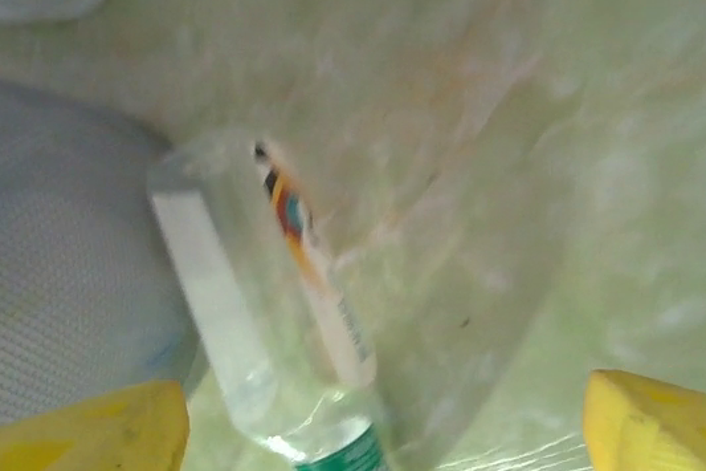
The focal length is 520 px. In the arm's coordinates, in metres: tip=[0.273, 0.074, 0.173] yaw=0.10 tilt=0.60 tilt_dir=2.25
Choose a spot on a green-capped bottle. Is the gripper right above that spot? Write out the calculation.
Green-capped bottle: pixel (272, 304)
Where the gripper would land: (502, 292)
Error right in the picture: about -0.088 m
Error up in the picture: about 0.000 m
Picture right, in the arm's axes = (cos(yaw), sin(yaw)) = (cos(0.10), sin(0.10)) = (0.995, 0.100)
Picture up, in the arm's axes = (-sin(yaw), cos(yaw)) = (-0.100, 0.995)
Move = error right * picture right + error up * picture up = -0.088 * (0.995, 0.100) + 0.000 * (-0.100, 0.995) = (-0.088, -0.009) m
Target = tip + move = (0.273, 0.074) + (-0.088, -0.009) = (0.185, 0.065) m
Distance to move = sqrt((-0.088)^2 + (-0.009)^2) = 0.088 m
Lined up (within 0.02 m)? 0.088 >= 0.02, so no
